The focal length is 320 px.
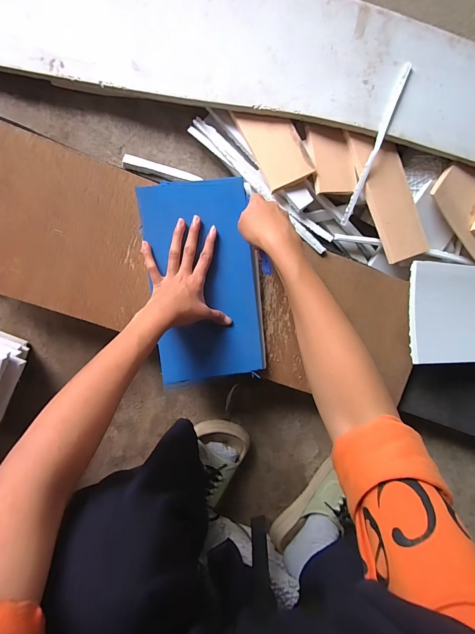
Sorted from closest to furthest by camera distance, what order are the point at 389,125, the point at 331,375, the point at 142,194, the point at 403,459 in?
the point at 403,459
the point at 331,375
the point at 142,194
the point at 389,125

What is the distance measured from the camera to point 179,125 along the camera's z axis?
0.511 m

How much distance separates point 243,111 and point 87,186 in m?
0.258

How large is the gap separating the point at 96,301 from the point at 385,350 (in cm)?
46.7

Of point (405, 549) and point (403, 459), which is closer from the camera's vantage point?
point (405, 549)

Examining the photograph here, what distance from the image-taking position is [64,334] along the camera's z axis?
0.529 m

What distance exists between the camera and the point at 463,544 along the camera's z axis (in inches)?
7.87

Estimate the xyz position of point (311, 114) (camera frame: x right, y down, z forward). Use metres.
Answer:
(0.110, -0.302, 0.476)

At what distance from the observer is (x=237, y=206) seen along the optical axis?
0.455 meters

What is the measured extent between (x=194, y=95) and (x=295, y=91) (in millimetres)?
150

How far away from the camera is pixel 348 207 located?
0.509 metres

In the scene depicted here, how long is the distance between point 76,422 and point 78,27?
0.554 metres

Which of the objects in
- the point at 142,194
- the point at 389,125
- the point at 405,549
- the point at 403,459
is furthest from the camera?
the point at 389,125

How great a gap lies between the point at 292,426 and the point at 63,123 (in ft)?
2.106

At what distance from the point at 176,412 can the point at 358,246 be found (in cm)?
43.7

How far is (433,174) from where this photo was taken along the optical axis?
539 millimetres

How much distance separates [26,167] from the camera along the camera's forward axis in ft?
1.441

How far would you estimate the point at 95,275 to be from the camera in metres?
0.471

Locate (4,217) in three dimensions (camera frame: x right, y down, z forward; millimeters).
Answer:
(-326, -140, 447)

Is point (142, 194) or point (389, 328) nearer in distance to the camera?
point (142, 194)

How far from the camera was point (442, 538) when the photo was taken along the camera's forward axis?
199mm

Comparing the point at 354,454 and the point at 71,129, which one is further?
the point at 71,129

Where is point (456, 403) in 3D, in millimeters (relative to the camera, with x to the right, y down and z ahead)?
(413, 163, 602)
